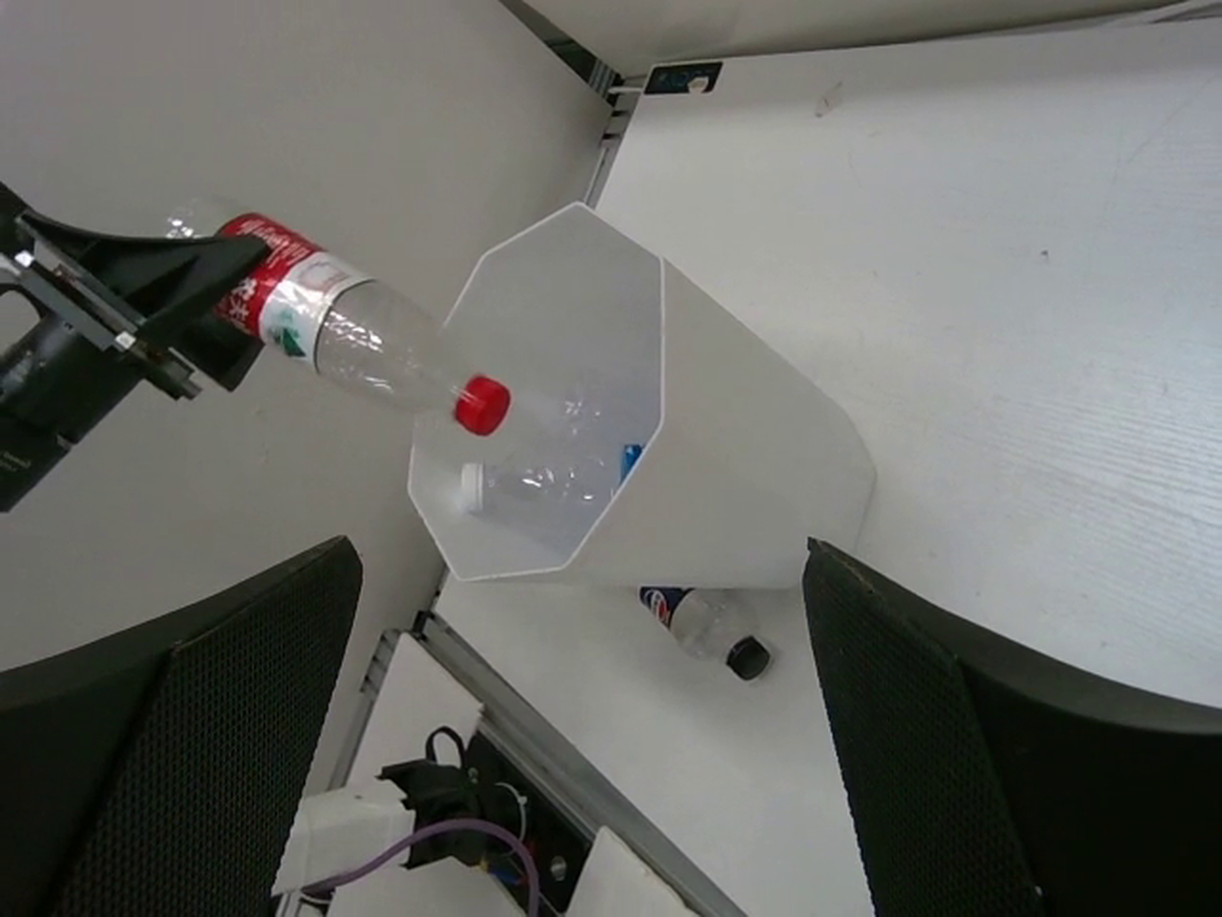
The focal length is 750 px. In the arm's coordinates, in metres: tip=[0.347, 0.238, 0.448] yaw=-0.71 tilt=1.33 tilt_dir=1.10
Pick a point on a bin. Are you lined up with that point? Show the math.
Bin: at (757, 480)
Spot straight below the gripper: (1089, 678)
Gap right in the image ≈ -0.111 m
Gap up in the image ≈ 0.105 m
Image right, in the arm's axes = (cos(yaw), sin(yaw)) = (cos(-0.71), sin(-0.71)) = (0.758, -0.652)
Image up, in the arm's axes = (-sin(yaw), cos(yaw)) = (0.652, 0.758)
Move = gap right * image right + gap up * image up = -0.111 * (0.758, -0.652) + 0.105 * (0.652, 0.758) = (-0.016, 0.152) m
New position = tip + move = (0.347, 0.238) + (-0.016, 0.152) = (0.331, 0.390) m
Distance to move = sqrt((-0.016)^2 + 0.152^2) = 0.153 m
Lined up (within 0.02 m)? 0.153 >= 0.02, so no
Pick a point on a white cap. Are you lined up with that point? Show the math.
White cap: at (474, 488)
Spot straight below the gripper: (1089, 678)
Gap right in the image ≈ -0.270 m
Gap up in the image ≈ 0.116 m
Image right, in the arm's axes = (cos(yaw), sin(yaw)) = (cos(-0.71), sin(-0.71)) = (0.758, -0.652)
Image up, in the arm's axes = (-sin(yaw), cos(yaw)) = (0.652, 0.758)
Move = gap right * image right + gap up * image up = -0.270 * (0.758, -0.652) + 0.116 * (0.652, 0.758) = (-0.129, 0.264) m
New position = tip + move = (0.347, 0.238) + (-0.129, 0.264) = (0.218, 0.502) m
Distance to move = sqrt((-0.129)^2 + 0.264^2) = 0.294 m
Lined up (within 0.02 m)? 0.294 >= 0.02, so no
